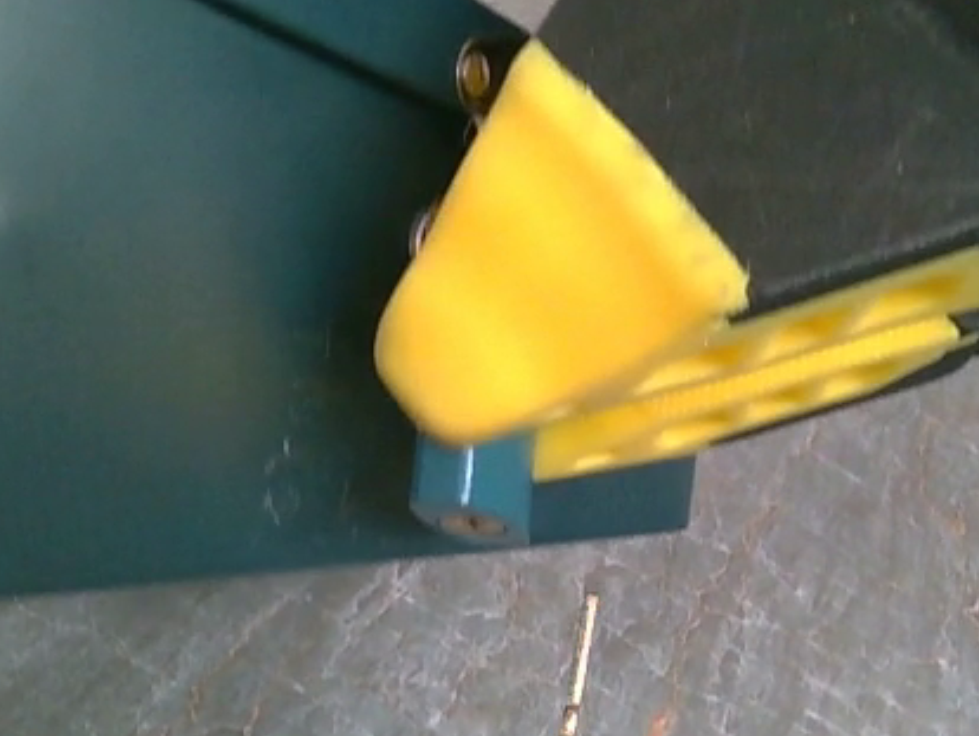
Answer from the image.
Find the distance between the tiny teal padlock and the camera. 0.100 metres
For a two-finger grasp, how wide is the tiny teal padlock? 0.014 metres
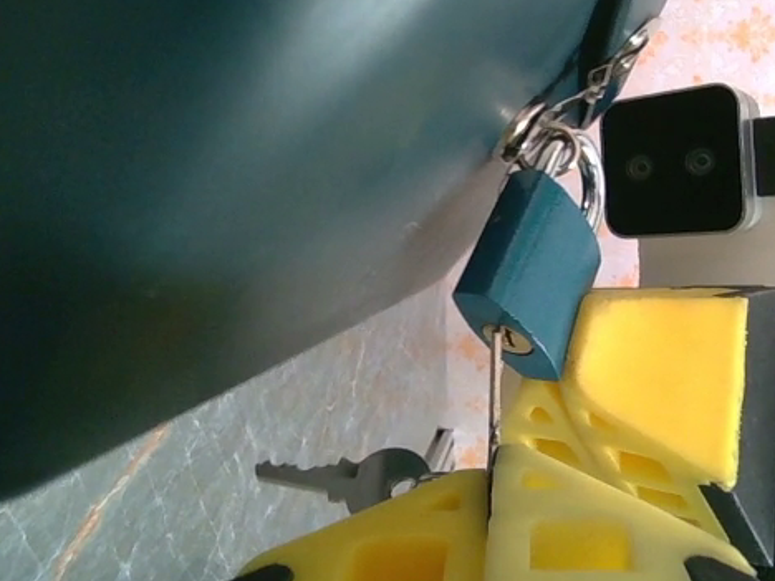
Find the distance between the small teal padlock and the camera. 0.096 metres
